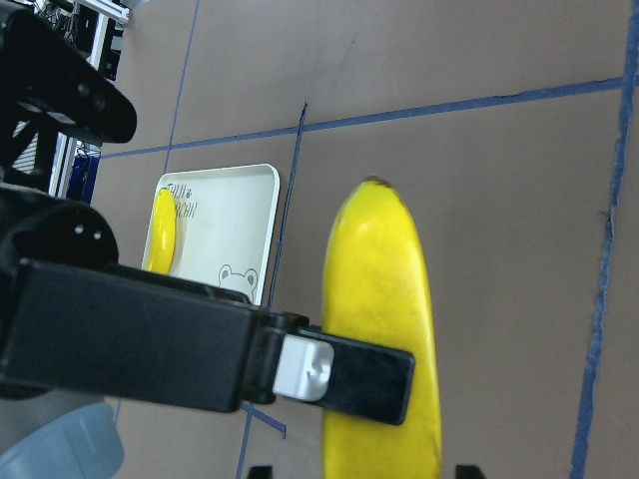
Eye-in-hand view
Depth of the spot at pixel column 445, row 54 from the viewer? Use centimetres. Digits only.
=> 50
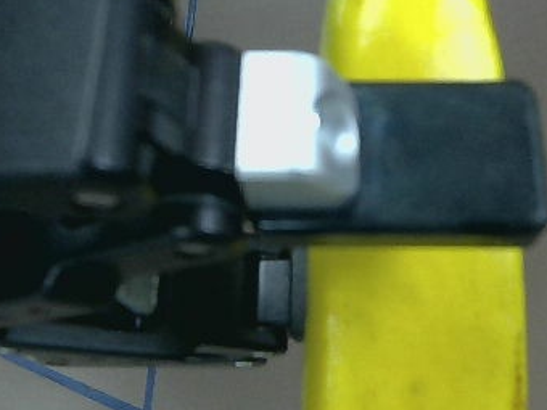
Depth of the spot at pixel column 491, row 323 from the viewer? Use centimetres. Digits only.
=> 12
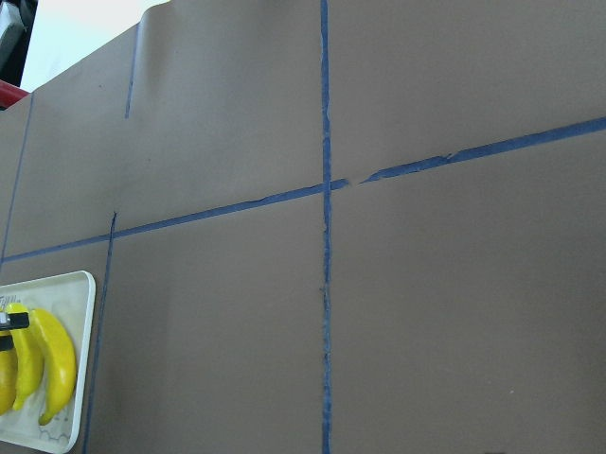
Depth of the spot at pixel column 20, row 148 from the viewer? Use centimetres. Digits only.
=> 99
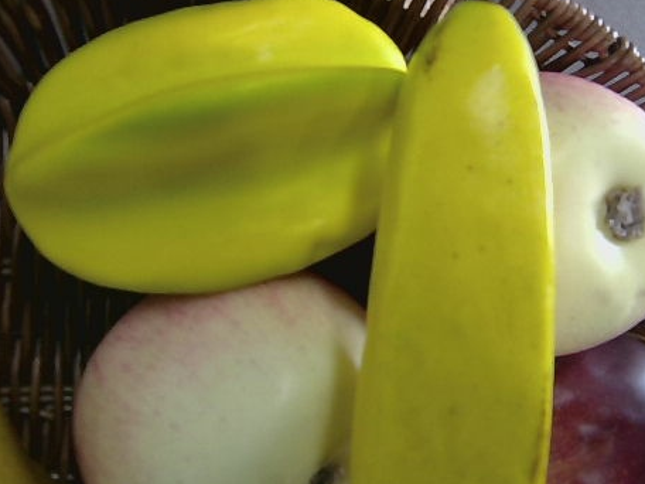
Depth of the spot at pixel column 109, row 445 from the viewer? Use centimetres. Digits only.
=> 14
